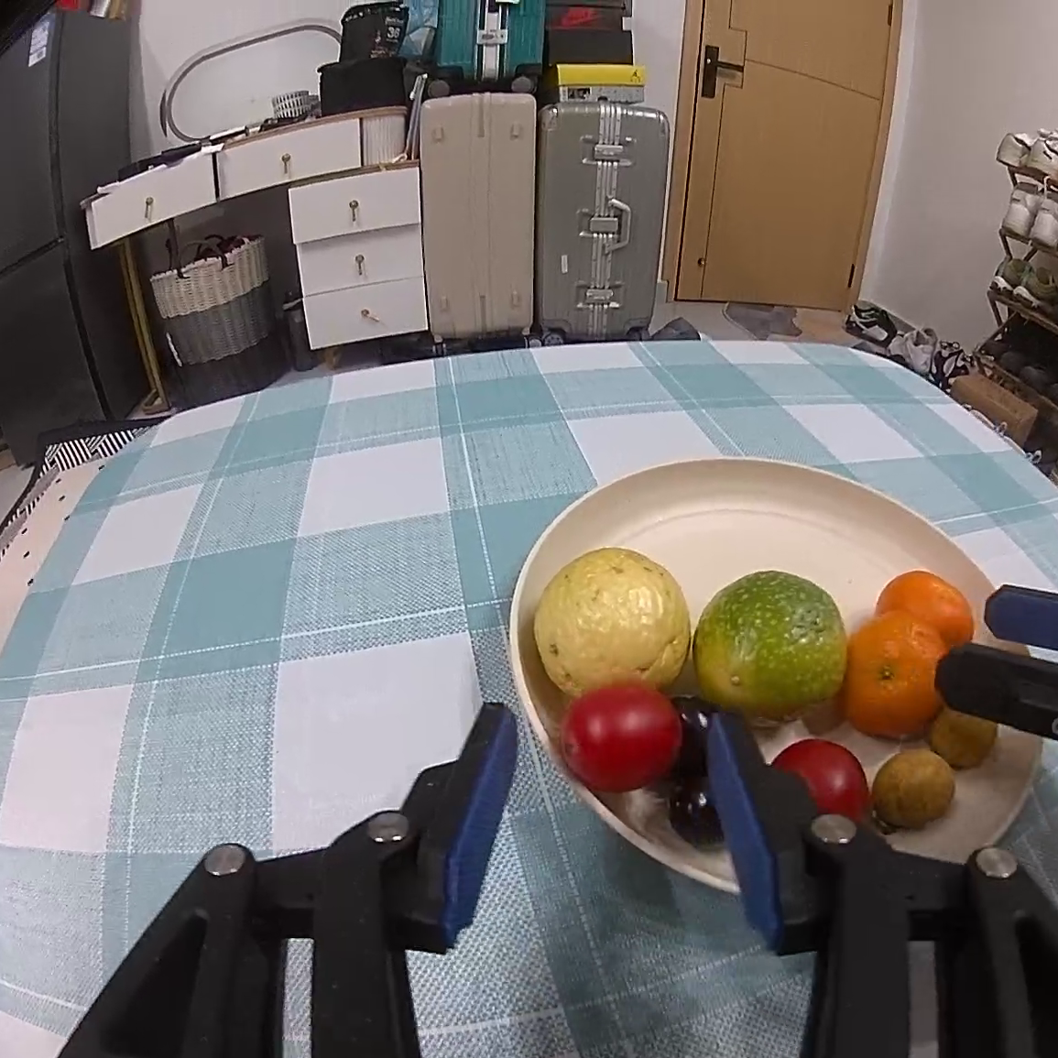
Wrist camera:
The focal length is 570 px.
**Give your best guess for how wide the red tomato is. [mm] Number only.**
31

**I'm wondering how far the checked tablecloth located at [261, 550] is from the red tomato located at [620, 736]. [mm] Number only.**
200

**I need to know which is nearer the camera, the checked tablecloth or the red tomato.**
red tomato

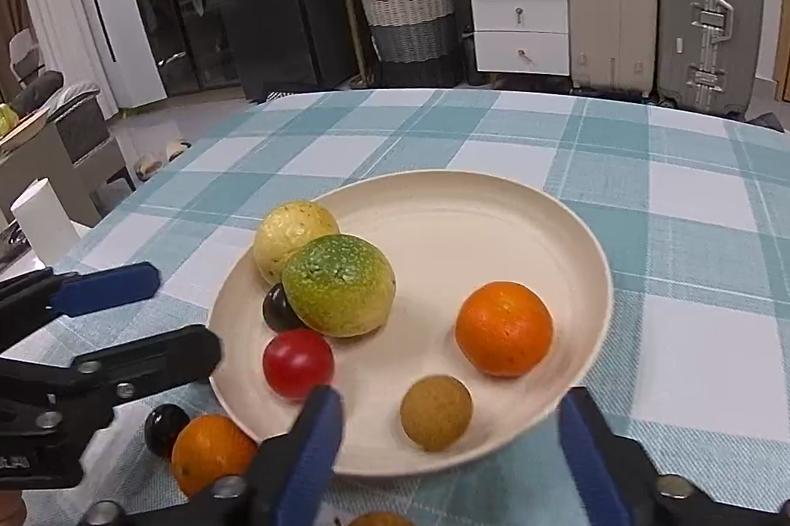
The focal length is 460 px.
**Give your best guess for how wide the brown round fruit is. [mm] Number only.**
29

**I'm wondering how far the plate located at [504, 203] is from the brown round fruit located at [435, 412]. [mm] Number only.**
146

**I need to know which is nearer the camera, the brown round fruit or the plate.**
brown round fruit

